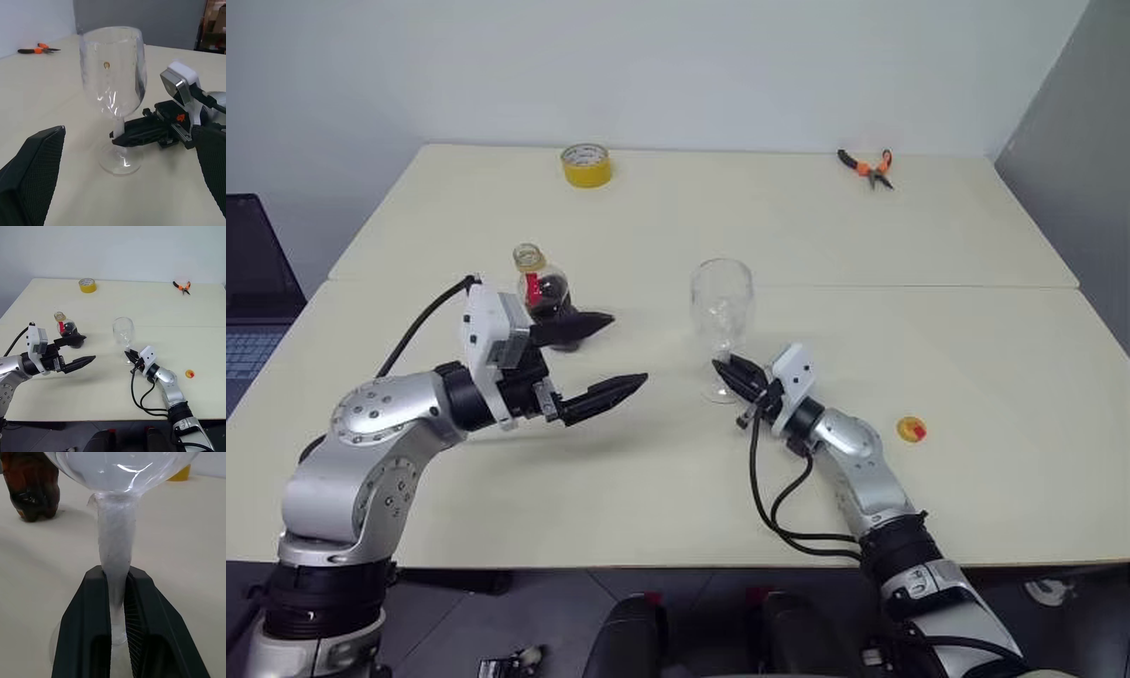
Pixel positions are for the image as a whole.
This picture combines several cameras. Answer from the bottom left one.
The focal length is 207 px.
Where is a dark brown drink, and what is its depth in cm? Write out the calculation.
Location: (31, 483)
Endpoints: (7, 487), (57, 478)
Size in pixels = √((57 − 7)² + (487 − 478)²) = 51 px
True size ≈ 6.7 cm
Depth = focal length × true size ÷ size in pixels = 207 × 6.7 ÷ 51 = 27.2 cm
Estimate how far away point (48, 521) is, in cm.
32.3
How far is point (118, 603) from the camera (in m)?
0.089
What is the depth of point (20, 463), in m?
0.248
